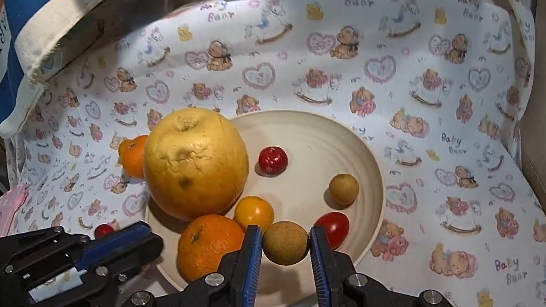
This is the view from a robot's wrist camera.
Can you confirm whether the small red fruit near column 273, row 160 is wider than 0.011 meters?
yes
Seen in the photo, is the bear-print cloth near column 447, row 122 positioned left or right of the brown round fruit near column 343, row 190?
right
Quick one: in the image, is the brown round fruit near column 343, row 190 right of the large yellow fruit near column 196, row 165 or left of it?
right
